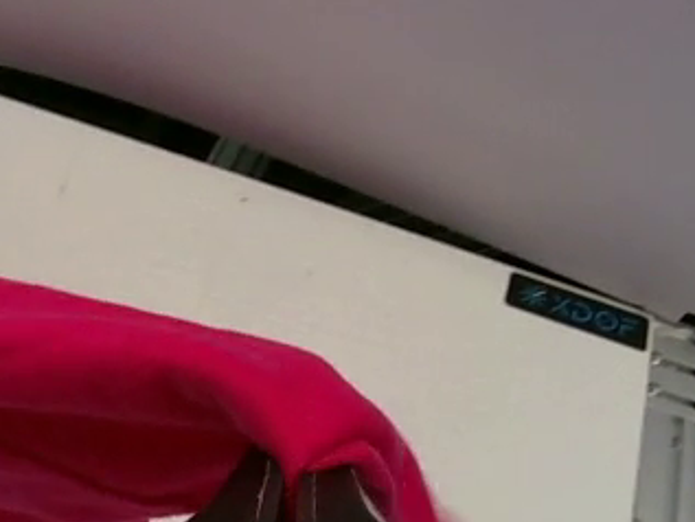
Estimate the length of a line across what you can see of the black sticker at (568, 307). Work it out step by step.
Physical span ≈ 10.7 cm
Endpoints: (509, 287), (644, 333)
Span in pixels = sqrt((644 - 509)^2 + (333 - 287)^2) = 143 px
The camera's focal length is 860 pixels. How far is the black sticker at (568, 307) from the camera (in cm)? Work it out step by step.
Depth = focal length * physical span / span in pixels = 860 * 10.7 / 143 = 64.3 cm
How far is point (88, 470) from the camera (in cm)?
15.1
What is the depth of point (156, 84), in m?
0.676
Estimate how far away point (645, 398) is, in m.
0.612
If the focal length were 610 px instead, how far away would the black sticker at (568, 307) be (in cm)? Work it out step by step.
Depth = focal length * physical span / span in pixels = 610 * 10.7 / 143 = 45.6 cm
